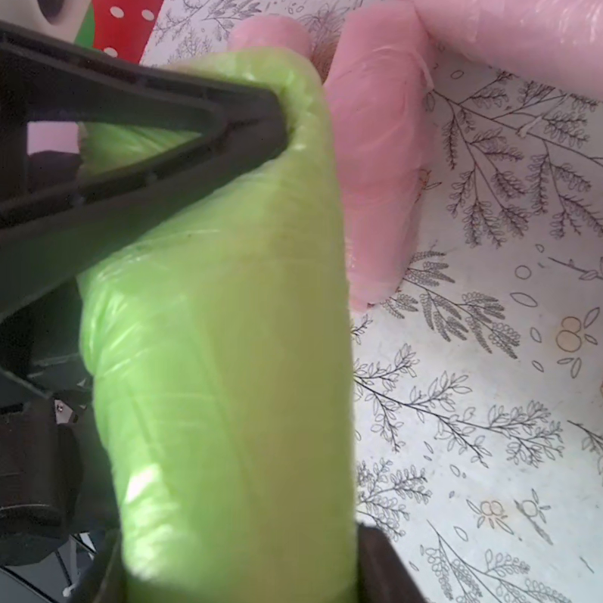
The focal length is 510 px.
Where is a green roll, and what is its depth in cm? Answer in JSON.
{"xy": [222, 444], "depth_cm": 8.2}
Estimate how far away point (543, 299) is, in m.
0.215
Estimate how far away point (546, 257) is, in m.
0.218
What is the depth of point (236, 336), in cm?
8.8
